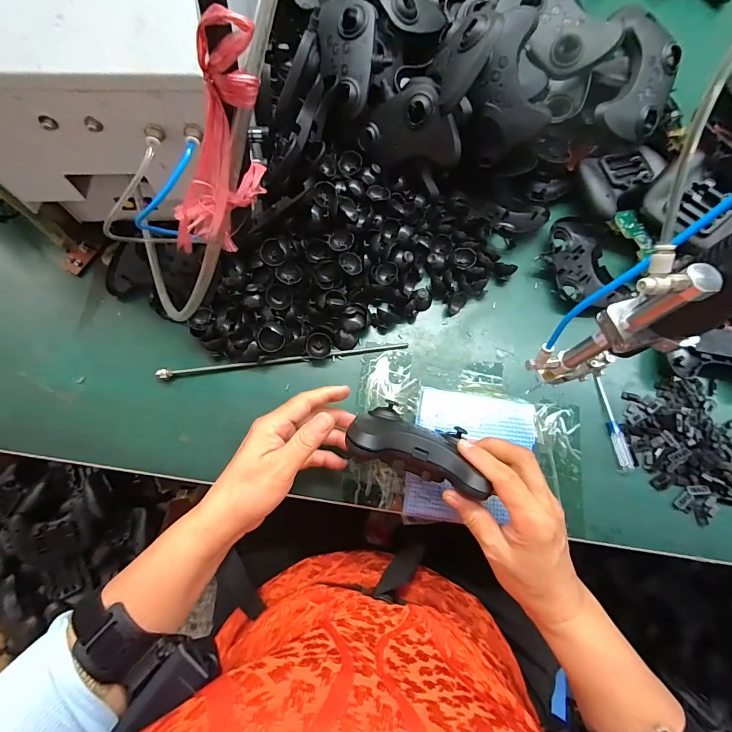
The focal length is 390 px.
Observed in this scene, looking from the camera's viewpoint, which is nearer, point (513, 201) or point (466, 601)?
point (466, 601)

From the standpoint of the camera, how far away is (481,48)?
1.130 ft

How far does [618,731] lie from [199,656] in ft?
0.932

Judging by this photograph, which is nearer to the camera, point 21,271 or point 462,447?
point 462,447

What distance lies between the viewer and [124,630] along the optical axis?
0.254 m

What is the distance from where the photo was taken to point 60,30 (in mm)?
252

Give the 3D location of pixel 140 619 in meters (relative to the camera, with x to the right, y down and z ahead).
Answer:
(-0.153, 0.171, 0.261)

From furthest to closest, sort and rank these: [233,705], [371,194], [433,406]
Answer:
[371,194] > [433,406] > [233,705]

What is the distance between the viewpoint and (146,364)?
0.425 metres

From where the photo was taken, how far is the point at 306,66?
35.6 centimetres

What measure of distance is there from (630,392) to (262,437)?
39.8 centimetres

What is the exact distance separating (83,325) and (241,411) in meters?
0.208

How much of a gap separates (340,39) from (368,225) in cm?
19.3

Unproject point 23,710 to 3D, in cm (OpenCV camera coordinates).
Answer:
(-20.7, 20.8, 23.3)

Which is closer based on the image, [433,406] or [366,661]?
[366,661]

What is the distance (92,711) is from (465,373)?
40.1cm

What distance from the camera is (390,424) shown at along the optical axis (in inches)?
13.22

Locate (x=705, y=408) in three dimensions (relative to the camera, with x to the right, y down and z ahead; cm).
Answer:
(37.4, 4.6, 42.5)

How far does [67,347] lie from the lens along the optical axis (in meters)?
0.425

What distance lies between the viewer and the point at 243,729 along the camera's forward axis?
0.177 meters

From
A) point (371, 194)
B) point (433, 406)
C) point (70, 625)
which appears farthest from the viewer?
point (371, 194)

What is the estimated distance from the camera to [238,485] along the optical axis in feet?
0.937

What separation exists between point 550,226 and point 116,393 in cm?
53.6
